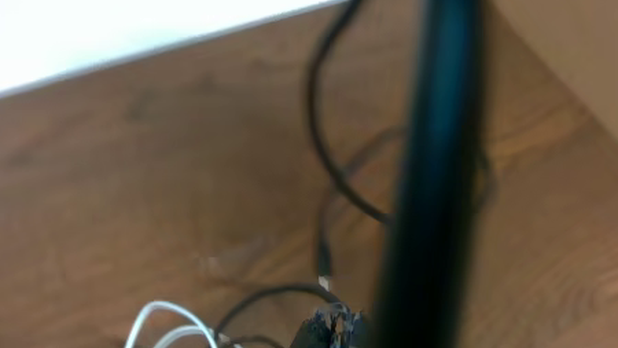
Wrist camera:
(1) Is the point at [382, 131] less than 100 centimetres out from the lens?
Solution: yes
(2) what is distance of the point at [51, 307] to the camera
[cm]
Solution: I'd say 43 centimetres.
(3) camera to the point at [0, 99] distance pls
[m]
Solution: The camera is 0.56 metres from the point at [0, 99].
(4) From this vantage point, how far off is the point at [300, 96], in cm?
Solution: The depth is 58 centimetres.
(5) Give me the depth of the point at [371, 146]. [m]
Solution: About 0.55 metres.
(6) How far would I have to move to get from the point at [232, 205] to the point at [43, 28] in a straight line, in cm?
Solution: 29 centimetres or so.
